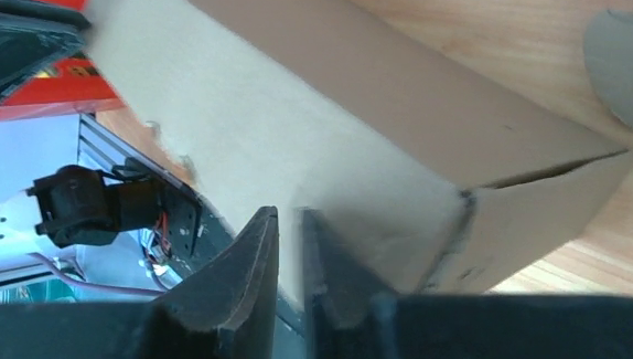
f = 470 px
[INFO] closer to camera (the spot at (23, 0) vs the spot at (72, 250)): spot at (23, 0)
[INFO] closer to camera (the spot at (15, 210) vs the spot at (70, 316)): spot at (70, 316)
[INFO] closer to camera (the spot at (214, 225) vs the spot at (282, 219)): spot at (282, 219)
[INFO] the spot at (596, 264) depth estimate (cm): 28
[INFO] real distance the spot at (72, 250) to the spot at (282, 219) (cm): 74
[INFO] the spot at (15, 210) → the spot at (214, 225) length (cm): 21
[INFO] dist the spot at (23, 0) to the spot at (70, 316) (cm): 28
